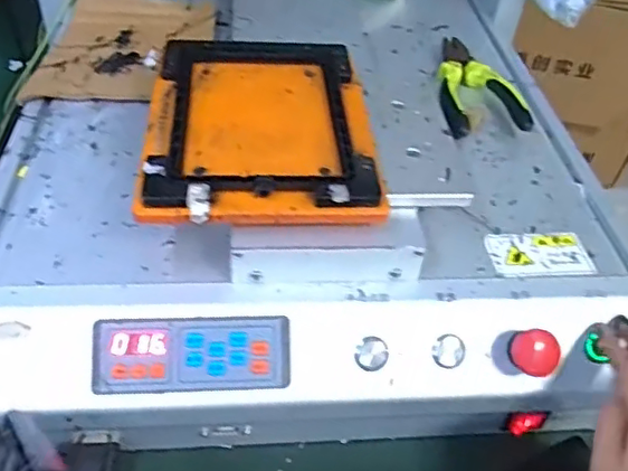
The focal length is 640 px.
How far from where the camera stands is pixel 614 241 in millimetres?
464

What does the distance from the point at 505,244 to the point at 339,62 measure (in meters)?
0.188

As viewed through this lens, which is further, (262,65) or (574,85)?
(574,85)

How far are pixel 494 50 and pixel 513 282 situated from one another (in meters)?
0.319

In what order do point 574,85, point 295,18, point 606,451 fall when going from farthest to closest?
point 574,85 → point 295,18 → point 606,451

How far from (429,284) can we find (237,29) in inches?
12.18

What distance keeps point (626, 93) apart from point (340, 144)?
1.358 metres

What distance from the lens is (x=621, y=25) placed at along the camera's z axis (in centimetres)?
144.1

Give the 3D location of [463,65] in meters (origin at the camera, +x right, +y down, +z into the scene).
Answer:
(0.139, -0.158, 0.588)

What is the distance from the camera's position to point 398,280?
1.344 ft

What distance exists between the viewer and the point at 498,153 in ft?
1.715

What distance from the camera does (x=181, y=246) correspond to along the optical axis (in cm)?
42.1

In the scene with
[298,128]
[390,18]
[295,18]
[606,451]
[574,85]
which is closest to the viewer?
[606,451]

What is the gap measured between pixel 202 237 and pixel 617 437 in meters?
0.274

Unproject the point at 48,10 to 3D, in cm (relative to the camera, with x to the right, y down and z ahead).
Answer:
(-27.1, -22.9, 64.3)

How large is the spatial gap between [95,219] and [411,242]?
21.3 cm

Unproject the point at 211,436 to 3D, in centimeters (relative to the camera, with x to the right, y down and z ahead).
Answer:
(-7.0, 13.7, 43.8)

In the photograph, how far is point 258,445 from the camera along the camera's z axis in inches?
17.84

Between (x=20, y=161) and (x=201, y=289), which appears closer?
(x=201, y=289)

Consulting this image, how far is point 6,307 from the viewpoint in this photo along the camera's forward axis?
0.379 metres

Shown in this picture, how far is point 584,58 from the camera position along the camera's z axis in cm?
150.7

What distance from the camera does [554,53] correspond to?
4.925 ft

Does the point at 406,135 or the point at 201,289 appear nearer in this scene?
the point at 201,289
